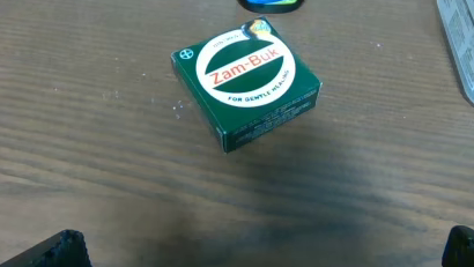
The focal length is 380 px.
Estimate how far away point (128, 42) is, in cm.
25.4
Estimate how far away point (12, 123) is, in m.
0.22
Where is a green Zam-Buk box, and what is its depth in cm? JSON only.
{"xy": [252, 84], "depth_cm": 20.9}
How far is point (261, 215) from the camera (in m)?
0.20
